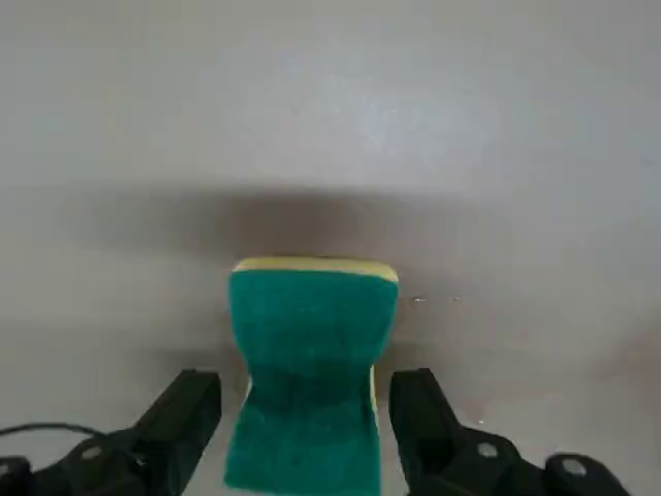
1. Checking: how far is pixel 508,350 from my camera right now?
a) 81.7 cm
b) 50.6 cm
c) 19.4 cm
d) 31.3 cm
c)
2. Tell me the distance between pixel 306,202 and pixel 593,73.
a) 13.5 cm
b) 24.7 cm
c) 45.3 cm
a)
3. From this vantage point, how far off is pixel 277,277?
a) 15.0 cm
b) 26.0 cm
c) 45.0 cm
a)
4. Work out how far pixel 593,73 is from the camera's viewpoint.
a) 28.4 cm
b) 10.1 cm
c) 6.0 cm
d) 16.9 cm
d)
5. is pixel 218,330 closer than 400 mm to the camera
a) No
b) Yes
b)
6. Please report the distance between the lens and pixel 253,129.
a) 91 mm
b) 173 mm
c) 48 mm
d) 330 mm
b)
